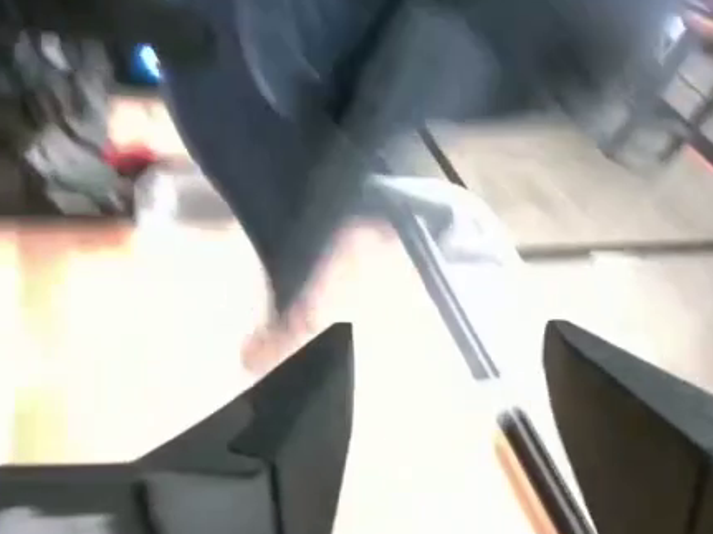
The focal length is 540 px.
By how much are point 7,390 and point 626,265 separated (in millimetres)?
2253

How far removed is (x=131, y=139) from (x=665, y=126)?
3.174 m

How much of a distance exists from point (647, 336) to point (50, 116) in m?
2.006

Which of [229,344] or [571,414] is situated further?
[229,344]

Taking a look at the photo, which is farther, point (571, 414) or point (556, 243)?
point (556, 243)

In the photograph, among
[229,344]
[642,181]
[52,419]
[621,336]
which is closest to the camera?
[52,419]

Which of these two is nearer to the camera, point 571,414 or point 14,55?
point 571,414

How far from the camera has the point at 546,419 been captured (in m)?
0.474

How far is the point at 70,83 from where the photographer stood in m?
0.442

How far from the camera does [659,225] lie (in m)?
2.471

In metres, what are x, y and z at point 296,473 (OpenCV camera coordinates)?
(-0.007, 0.025, 0.066)

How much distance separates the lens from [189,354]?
1.412 ft

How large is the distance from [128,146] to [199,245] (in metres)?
0.115

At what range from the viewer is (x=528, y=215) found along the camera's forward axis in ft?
7.161

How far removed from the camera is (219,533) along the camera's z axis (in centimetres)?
4.6

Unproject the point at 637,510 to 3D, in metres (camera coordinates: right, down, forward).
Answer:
(0.039, 0.033, 0.070)

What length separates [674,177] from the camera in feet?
9.535

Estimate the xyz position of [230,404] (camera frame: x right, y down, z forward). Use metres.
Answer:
(-0.016, 0.018, 0.071)

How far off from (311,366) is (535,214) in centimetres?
227.4

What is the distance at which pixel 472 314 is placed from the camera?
0.544 m

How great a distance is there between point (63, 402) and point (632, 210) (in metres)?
2.641

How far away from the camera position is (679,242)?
7.987 feet

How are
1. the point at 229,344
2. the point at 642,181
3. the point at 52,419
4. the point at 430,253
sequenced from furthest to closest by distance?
the point at 642,181 → the point at 430,253 → the point at 229,344 → the point at 52,419
